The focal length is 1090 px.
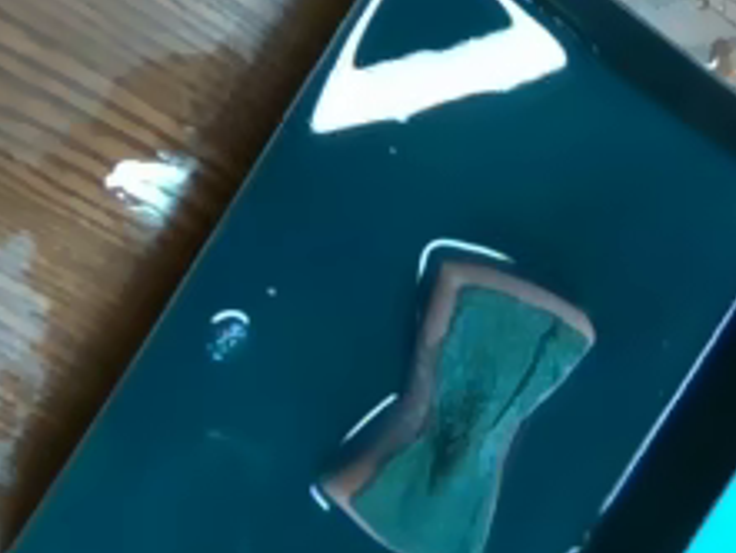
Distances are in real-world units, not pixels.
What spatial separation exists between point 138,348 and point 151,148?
6.1cm

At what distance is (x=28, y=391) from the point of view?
33.0cm

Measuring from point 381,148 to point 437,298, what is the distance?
1.93 inches

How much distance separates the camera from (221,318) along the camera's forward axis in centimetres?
33.5

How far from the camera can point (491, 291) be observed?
328mm

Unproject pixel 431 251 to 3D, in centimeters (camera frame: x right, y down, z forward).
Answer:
(2.0, -0.8, 34.5)

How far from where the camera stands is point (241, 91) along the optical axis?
0.322m

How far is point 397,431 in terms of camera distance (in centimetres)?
34.4

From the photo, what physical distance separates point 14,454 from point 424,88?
0.547 ft

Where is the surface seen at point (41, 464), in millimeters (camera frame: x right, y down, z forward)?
(-99, 57, 337)

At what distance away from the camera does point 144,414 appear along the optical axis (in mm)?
337

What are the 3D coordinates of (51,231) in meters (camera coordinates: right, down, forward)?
(-0.093, -0.014, 0.320)

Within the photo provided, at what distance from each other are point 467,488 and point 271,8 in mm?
161

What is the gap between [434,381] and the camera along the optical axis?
0.338 metres

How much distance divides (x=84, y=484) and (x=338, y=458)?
0.079 meters

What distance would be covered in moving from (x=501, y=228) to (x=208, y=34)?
0.362 feet

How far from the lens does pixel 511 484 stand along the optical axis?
37.1cm

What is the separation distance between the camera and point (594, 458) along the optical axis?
0.377m
